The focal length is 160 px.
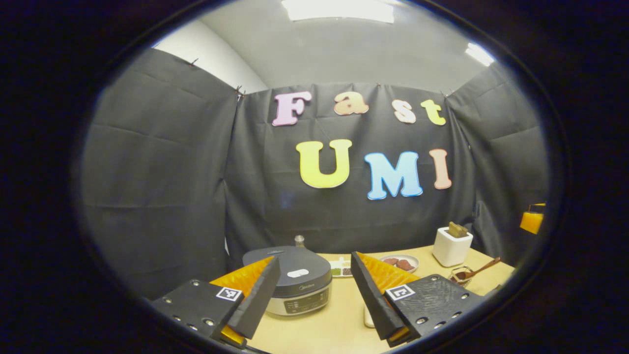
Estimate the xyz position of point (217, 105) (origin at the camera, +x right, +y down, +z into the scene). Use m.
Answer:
(-0.760, -0.646, 0.947)

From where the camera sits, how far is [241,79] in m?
1.818

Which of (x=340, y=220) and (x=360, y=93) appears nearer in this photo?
(x=340, y=220)

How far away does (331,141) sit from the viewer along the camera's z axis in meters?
0.990

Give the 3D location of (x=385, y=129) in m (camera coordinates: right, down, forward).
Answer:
(0.496, -0.387, 0.969)

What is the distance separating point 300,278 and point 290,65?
3.133 metres

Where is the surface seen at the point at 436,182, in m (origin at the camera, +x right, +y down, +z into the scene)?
(0.840, 0.037, 0.841)

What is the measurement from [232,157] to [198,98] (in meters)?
0.599

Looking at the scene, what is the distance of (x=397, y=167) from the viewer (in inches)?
35.57

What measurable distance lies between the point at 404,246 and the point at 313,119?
118.2 cm

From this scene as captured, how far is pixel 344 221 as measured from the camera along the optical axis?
0.906 metres

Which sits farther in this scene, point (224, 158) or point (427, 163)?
point (224, 158)

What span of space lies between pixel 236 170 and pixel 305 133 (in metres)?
0.577

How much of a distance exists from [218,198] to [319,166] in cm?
74.2

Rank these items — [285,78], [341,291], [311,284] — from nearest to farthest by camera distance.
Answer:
[311,284], [341,291], [285,78]

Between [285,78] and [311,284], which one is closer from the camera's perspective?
[311,284]

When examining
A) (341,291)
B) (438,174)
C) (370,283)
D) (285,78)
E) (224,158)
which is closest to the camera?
(370,283)

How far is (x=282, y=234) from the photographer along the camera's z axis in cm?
93.6

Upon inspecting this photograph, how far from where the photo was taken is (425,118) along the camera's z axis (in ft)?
3.077

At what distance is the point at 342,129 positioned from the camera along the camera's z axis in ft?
3.304

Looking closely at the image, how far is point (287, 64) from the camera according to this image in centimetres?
206.7

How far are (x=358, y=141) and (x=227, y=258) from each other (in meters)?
1.361

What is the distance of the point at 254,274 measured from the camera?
10.3cm
